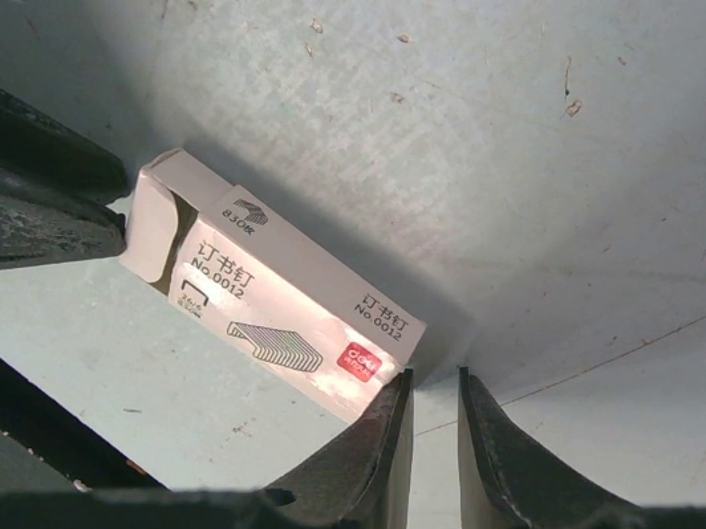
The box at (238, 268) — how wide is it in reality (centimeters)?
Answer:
About 3.1 cm
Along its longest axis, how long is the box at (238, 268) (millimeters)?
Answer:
About 66 mm
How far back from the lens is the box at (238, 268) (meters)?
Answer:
About 0.121 m
